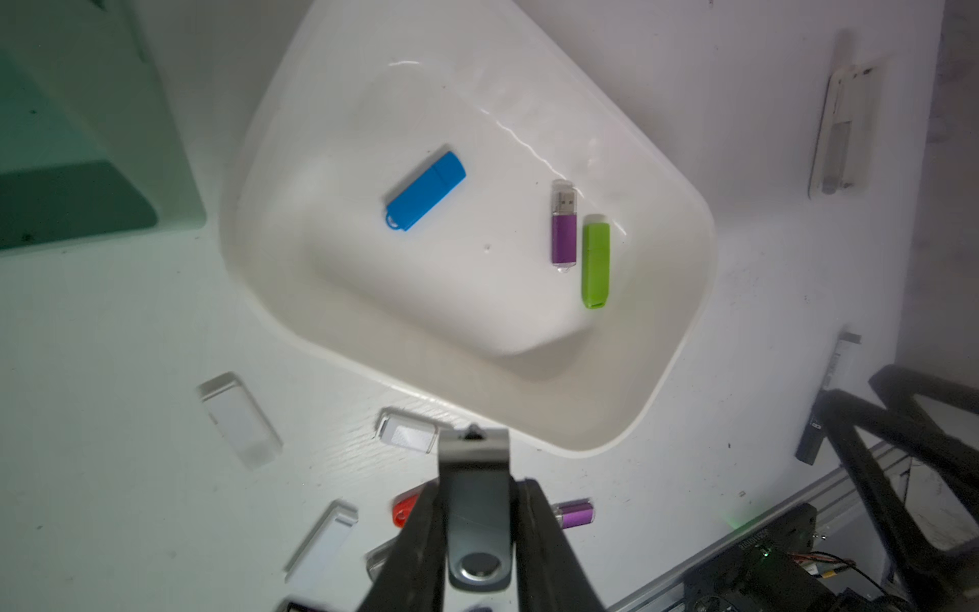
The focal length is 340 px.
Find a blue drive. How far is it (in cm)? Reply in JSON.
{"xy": [423, 194], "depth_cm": 20.2}
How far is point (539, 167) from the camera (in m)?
0.227
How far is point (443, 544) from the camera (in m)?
0.083
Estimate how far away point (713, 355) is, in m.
0.317
